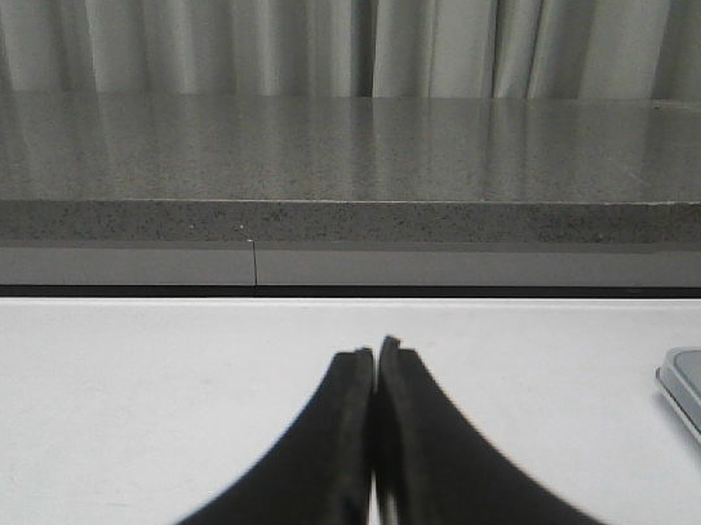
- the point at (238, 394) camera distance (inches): 18.1
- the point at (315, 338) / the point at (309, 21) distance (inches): 30.5
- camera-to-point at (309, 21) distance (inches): 44.3
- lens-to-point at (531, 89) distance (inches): 44.8
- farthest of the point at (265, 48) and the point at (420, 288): point at (265, 48)
